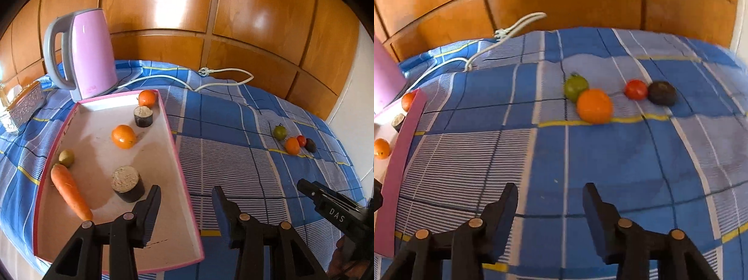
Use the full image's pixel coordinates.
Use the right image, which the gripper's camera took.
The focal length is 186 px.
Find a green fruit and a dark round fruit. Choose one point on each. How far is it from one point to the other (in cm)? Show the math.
Green fruit: pixel (575, 86), depth ≈ 21.8 cm
Dark round fruit: pixel (662, 92), depth ≈ 19.7 cm
Difference across the image ≈ 11.0 cm
Depth difference = 21.8 - 19.7 = 2.1 cm
Total distance = √(difference across the image² + depth difference²) = √(11.0² + 2.1²) = 11.2 cm
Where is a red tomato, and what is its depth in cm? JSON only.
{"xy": [636, 89], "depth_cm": 20.9}
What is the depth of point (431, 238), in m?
0.06
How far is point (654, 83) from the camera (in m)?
0.21
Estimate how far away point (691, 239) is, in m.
0.10
